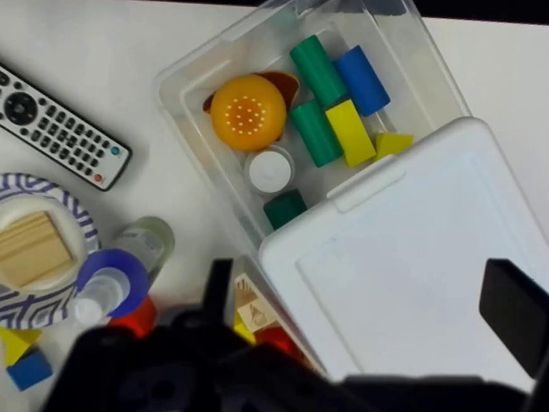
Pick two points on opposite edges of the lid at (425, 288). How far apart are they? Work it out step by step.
True size ≈ 19.9 cm
Endpoints: (312, 348), (538, 229)
Apparent size = √((538 − 312)² + (348 − 229)²) = 255 px
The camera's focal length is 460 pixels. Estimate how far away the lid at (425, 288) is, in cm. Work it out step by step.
Distance = focal length × true size / apparent size = 460 × 19.9 / 255 = 35.9 cm
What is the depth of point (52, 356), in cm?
47.6
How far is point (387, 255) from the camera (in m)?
0.347
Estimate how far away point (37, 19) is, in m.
0.417
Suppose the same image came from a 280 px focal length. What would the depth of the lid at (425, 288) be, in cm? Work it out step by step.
Distance = focal length × true size / apparent size = 280 × 19.9 / 255 = 21.9 cm
